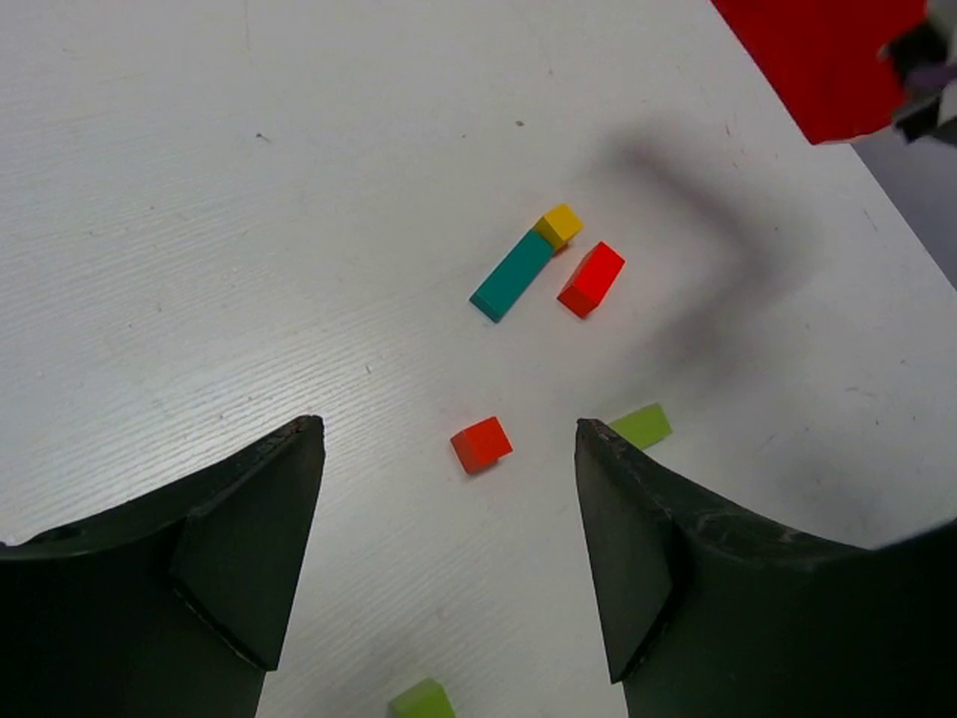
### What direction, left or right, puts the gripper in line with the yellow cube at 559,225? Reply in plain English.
To center on the yellow cube at 559,225, the arm must translate right.

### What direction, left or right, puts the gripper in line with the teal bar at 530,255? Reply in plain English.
To center on the teal bar at 530,255, the arm must translate right.

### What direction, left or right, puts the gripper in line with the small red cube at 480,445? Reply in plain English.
To center on the small red cube at 480,445, the arm must translate right.

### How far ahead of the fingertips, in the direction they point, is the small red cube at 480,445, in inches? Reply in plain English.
Ignoring sideways offset, the small red cube at 480,445 is ahead of the fingertips along the approach axis by 4.1 inches.

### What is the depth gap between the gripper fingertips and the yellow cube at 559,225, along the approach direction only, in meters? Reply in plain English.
The yellow cube at 559,225 lies ahead of the gripper tips, along the gripper axis, by 0.270 meters.

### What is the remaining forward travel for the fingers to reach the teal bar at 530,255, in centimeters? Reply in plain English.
In the pointing direction, the distance still to close between the jaws and the teal bar at 530,255 is 25.0 centimeters.

